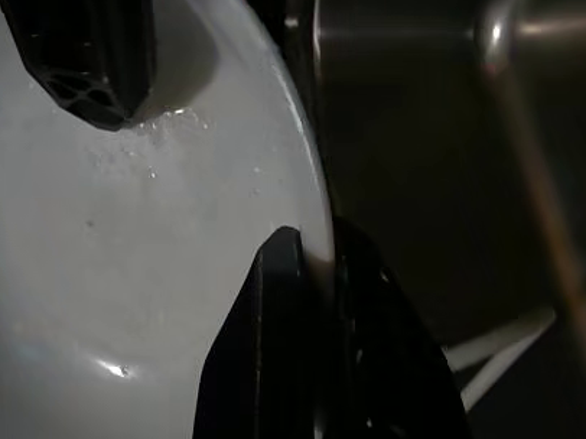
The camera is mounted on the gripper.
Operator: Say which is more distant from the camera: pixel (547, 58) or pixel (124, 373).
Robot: pixel (547, 58)
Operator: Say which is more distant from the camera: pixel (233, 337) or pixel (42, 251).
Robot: pixel (42, 251)
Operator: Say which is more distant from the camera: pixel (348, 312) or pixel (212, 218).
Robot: pixel (212, 218)
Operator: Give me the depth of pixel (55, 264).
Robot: Roughly 0.150 metres.
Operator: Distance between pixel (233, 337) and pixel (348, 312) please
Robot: Looks like 0.016 metres.
